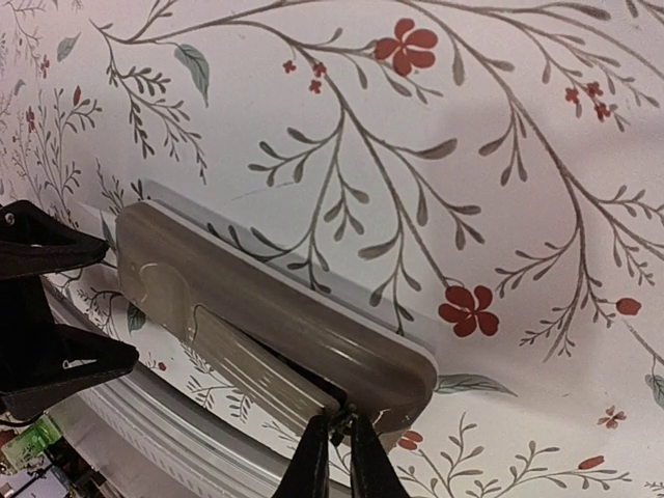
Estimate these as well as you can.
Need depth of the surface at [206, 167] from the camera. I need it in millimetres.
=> 116 mm
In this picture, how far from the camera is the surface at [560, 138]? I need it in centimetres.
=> 7.0 cm
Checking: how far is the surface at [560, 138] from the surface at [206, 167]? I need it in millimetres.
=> 109 mm
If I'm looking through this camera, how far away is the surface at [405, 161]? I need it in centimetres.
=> 8.9 cm
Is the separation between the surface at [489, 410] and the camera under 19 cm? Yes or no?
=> Yes
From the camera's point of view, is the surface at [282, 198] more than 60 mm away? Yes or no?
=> Yes
